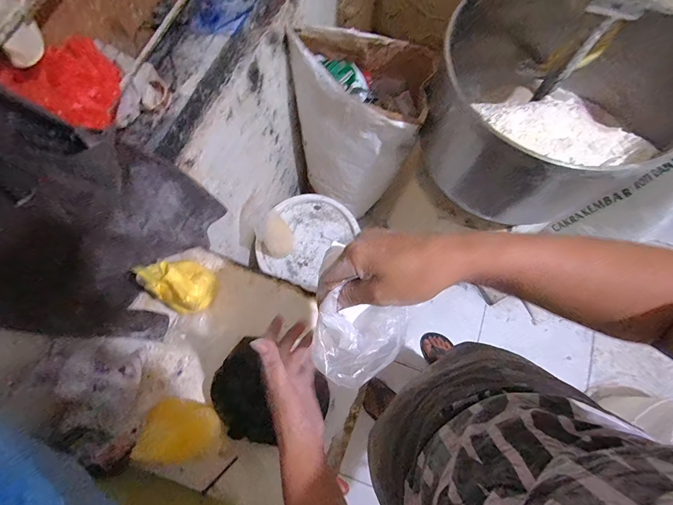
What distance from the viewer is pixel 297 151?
1.067 meters

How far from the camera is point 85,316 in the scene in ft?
1.342

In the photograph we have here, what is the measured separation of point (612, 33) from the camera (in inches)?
26.13

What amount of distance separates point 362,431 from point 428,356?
13.53 inches

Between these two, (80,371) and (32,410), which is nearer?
(32,410)

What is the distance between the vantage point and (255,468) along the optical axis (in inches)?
18.02

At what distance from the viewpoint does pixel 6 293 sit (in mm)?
315

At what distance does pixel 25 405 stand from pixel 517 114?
2.837 ft

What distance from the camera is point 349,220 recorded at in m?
0.956

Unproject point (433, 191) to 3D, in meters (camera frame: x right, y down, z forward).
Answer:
(0.269, -0.170, 0.892)

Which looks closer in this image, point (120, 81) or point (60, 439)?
point (60, 439)

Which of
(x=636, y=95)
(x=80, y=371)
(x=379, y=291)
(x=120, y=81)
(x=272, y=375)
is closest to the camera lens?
(x=379, y=291)

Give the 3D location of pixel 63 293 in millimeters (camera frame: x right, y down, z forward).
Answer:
(-323, 48, 377)

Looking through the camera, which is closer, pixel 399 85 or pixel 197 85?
pixel 197 85

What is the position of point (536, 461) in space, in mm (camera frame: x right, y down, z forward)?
(156, 163, 249)

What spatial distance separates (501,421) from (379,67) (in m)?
0.790

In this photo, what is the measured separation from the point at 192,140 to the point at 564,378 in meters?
1.493

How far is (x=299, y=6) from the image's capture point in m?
0.766

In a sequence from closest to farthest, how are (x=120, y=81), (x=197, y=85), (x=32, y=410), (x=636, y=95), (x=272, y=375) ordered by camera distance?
1. (x=272, y=375)
2. (x=32, y=410)
3. (x=120, y=81)
4. (x=197, y=85)
5. (x=636, y=95)

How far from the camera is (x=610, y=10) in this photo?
0.493m

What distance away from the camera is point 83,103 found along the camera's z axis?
43.8 centimetres

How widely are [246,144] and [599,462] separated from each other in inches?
29.97

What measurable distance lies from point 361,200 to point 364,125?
308 millimetres
